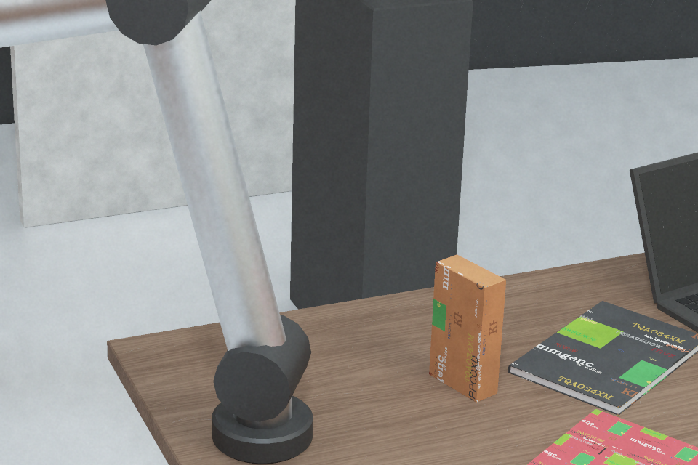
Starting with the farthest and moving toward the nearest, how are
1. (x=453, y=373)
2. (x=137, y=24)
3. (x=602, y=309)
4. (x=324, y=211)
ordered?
1. (x=324, y=211)
2. (x=602, y=309)
3. (x=453, y=373)
4. (x=137, y=24)

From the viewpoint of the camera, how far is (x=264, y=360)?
1980mm

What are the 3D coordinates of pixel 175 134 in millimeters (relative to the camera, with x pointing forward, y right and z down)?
(1906, -193, -110)

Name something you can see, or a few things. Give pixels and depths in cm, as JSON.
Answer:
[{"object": "book", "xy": [608, 357], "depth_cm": 227.3}]

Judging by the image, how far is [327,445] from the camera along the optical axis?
2.076 m

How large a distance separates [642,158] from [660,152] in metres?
0.077

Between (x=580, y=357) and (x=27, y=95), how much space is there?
8.167ft

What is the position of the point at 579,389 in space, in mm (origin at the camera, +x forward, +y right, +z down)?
(2193, 295, 201)

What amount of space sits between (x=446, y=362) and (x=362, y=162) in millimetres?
1503

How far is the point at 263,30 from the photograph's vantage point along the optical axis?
460.7cm

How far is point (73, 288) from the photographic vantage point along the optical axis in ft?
13.991

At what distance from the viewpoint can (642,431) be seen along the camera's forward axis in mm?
2088

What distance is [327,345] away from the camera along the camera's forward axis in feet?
7.555

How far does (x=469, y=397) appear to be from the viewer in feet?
7.172

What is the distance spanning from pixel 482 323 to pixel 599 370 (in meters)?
0.207

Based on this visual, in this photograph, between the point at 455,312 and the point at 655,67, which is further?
the point at 655,67

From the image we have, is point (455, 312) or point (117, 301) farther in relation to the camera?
point (117, 301)

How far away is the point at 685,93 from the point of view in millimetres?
5676
